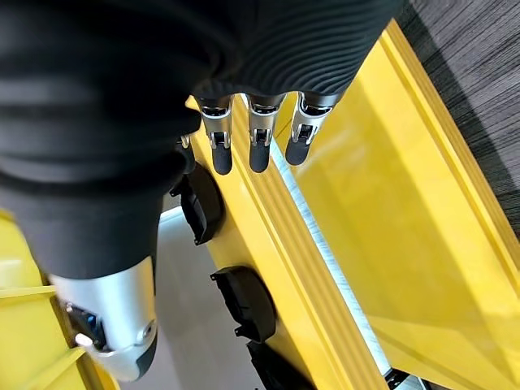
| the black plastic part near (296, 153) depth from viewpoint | 16.4 cm |
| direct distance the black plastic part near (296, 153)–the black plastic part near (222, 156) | 4.9 cm |
